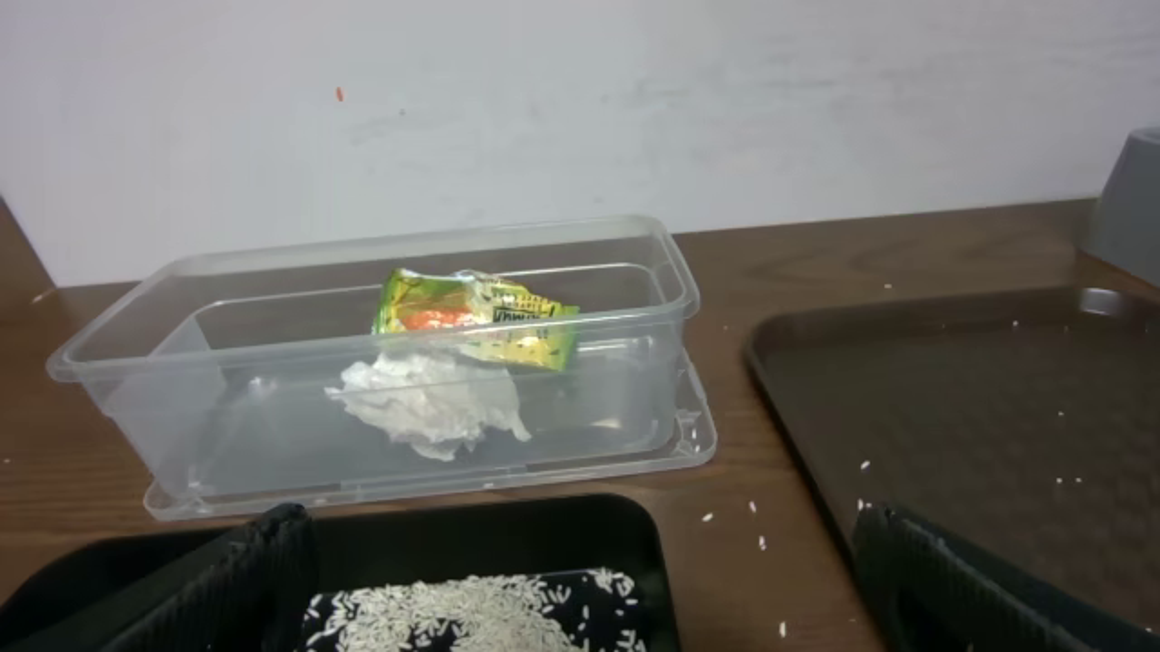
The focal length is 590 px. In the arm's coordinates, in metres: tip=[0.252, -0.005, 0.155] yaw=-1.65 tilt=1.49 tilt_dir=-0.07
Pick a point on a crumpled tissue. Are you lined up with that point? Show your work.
Crumpled tissue: pixel (432, 402)
Spot straight below the gripper: below the picture
Gap right in the picture ≈ -0.083 m
Gap up in the picture ≈ 0.172 m
Picture right, in the arm's axes = (cos(yaw), sin(yaw)) = (cos(-1.65), sin(-1.65)) = (-0.079, -0.997)
Picture up, in the arm's axes = (-sin(yaw), cos(yaw)) = (0.997, -0.079)
Move = gap right · picture right + gap up · picture up = -0.083 · (-0.079, -0.997) + 0.172 · (0.997, -0.079) = (0.178, 0.069) m
Target = tip + move = (0.252, -0.005) + (0.178, 0.069) = (0.430, 0.064) m
Distance to move = √(0.178² + 0.069²) = 0.191 m
Lined up (within 0.02 m)? 0.191 ≥ 0.02, so no
